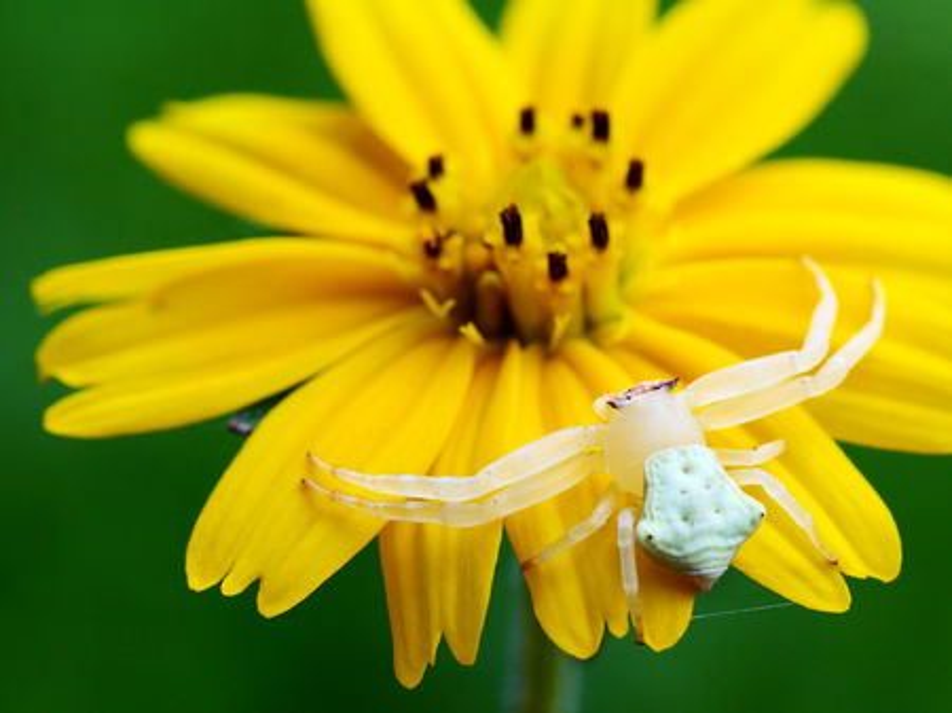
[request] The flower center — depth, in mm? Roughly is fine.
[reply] about 43 mm
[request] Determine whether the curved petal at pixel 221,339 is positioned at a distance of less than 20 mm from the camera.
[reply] nope
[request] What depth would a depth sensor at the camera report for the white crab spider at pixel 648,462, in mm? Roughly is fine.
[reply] about 39 mm
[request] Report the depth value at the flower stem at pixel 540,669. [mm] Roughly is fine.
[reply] about 43 mm
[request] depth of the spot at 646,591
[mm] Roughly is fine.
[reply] about 37 mm
